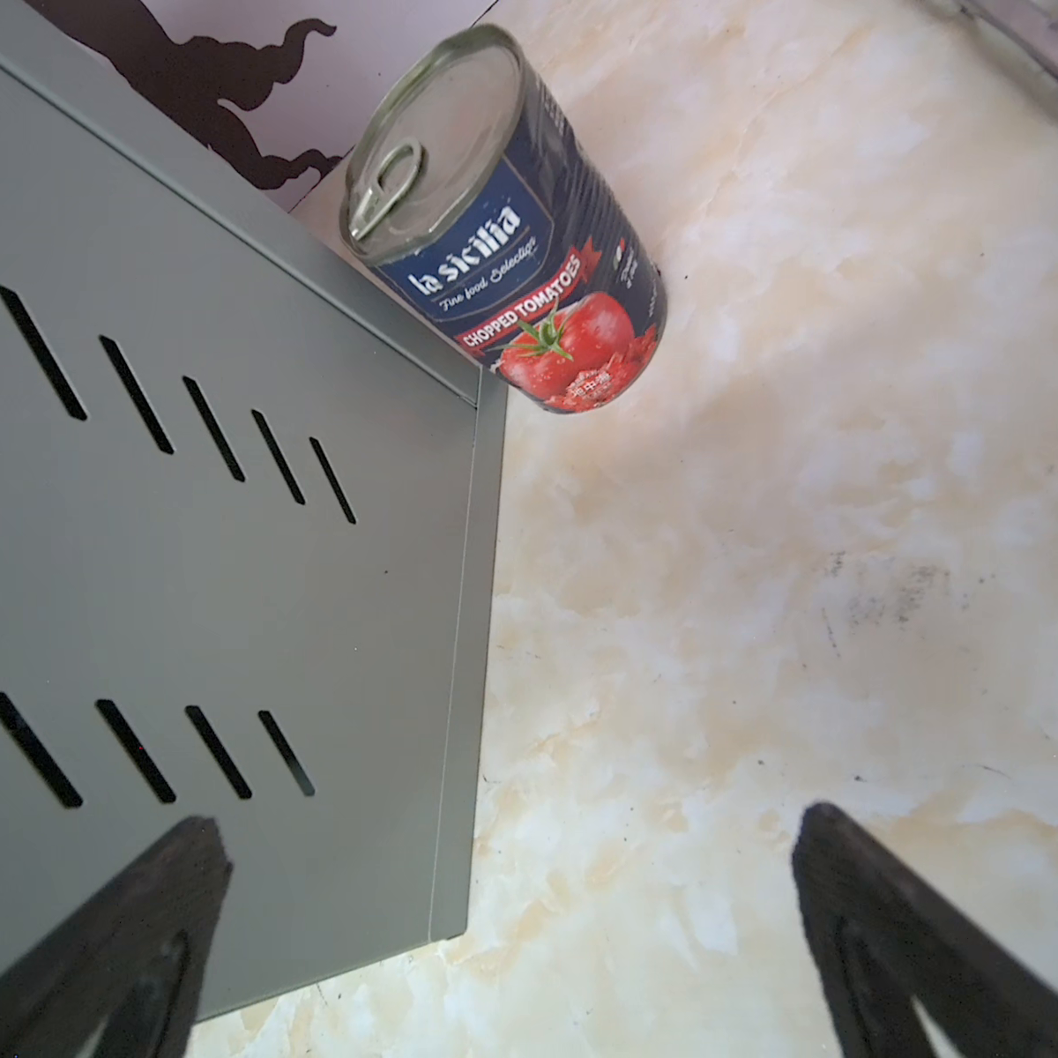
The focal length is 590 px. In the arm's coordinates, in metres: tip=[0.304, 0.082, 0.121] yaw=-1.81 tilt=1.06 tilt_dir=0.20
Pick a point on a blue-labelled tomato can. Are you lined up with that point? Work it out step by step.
Blue-labelled tomato can: pixel (510, 230)
Going straight down, the gripper lands at: (727, 821)
Offset right in the image ≈ -0.007 m
Offset up in the image ≈ 0.143 m
Image right, in the arm's axes = (cos(yaw), sin(yaw)) = (cos(-1.81), sin(-1.81)) = (-0.237, -0.972)
Image up, in the arm's axes = (-sin(yaw), cos(yaw)) = (0.972, -0.237)
Move = offset right × image right + offset up × image up = -0.007 × (-0.237, -0.972) + 0.143 × (0.972, -0.237) = (0.141, -0.027) m
Target = tip + move = (0.304, 0.082) + (0.141, -0.027) = (0.445, 0.055) m
Length of the move = √(0.141² + (-0.027)²) = 0.144 m
Lined up (within 0.02 m)? 0.144 ≥ 0.02, so no
